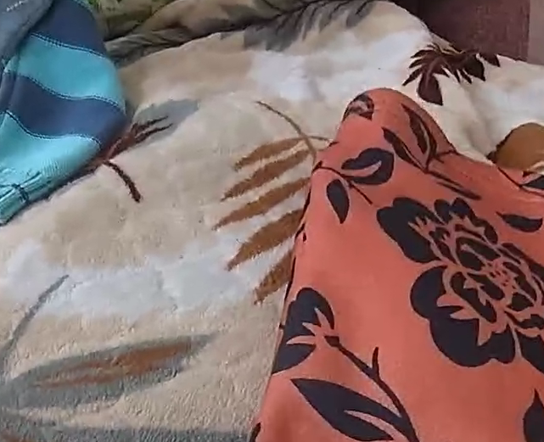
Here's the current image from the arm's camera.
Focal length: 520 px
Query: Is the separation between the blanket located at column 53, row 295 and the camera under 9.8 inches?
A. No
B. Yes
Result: B
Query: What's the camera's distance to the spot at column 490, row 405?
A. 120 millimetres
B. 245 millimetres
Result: A
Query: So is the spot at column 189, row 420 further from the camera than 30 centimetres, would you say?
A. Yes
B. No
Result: B
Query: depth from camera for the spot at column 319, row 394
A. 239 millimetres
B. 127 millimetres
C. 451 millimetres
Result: B
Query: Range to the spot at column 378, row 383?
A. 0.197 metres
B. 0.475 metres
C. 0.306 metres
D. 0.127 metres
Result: D
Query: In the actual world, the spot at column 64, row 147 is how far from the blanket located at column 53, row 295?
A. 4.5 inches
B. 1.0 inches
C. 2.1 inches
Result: A
